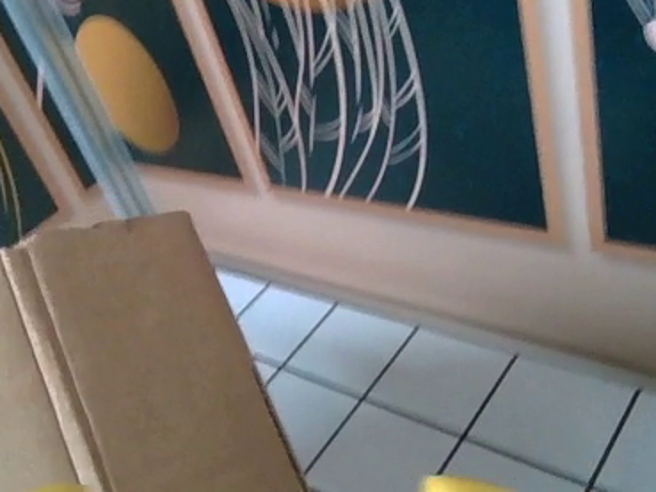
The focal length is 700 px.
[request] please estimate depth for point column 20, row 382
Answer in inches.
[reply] 6 inches
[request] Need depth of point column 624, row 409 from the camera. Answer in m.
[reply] 0.57 meters
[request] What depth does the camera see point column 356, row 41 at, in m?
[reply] 0.58 meters
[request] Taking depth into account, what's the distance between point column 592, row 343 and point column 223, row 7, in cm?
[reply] 44 centimeters
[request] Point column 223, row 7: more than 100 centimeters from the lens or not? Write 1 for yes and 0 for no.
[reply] 0
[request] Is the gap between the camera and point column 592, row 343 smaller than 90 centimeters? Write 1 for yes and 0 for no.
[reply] 1
